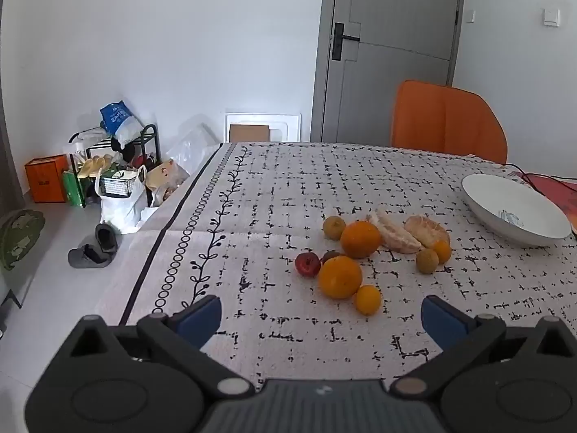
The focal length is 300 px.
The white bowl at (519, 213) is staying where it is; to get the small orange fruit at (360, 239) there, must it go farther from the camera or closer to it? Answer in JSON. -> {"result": "farther"}
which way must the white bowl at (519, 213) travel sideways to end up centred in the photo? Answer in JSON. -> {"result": "left"}
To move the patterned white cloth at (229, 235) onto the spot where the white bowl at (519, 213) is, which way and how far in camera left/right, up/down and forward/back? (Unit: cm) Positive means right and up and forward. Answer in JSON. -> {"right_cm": 44.9, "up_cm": 3.2, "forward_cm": 11.6}
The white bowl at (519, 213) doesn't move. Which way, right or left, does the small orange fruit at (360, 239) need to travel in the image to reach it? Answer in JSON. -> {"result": "right"}
